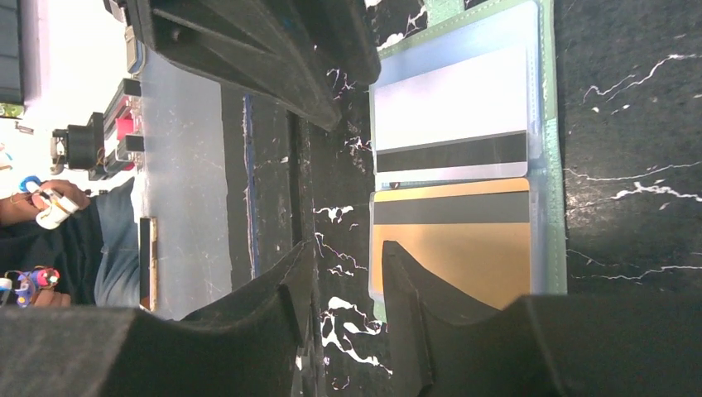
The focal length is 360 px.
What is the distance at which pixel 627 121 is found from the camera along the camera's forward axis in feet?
0.417

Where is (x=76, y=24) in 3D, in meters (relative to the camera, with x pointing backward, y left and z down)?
(-1.800, 1.395, -0.903)

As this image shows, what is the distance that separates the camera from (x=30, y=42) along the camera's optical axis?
170.7cm

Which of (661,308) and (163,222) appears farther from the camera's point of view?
(163,222)

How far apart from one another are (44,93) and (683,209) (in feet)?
7.650

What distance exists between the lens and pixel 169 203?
555 millimetres

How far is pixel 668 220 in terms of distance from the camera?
12.0cm

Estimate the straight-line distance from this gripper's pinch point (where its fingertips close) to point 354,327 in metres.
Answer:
0.111

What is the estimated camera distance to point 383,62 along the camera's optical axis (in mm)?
204

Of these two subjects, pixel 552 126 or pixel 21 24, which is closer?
pixel 552 126

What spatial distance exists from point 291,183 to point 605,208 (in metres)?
0.221

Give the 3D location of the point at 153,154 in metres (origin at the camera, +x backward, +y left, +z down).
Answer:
(-0.626, 0.348, -0.084)

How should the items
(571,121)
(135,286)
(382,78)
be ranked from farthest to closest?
(135,286) → (382,78) → (571,121)

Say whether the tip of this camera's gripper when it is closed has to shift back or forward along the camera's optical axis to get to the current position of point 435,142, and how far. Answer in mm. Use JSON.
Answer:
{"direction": "forward", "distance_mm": 26}

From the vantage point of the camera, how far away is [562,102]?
0.469ft

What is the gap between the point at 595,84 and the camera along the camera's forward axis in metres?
0.134

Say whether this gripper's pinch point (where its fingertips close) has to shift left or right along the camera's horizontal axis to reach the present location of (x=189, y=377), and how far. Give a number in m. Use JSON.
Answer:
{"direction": "left", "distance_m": 0.018}

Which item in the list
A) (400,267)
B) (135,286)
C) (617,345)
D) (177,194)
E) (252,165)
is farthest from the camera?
(135,286)

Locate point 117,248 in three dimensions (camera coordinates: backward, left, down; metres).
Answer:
(-0.936, 0.617, 0.122)

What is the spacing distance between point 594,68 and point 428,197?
84 mm

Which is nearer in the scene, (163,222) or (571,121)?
(571,121)

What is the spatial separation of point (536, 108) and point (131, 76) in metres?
0.765

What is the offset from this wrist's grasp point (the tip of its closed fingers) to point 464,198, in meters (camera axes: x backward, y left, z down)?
(-0.012, -0.053, -0.021)

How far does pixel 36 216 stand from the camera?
0.936 m

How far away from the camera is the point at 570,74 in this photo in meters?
0.140

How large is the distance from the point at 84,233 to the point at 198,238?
0.718 meters

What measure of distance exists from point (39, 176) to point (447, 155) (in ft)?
3.566
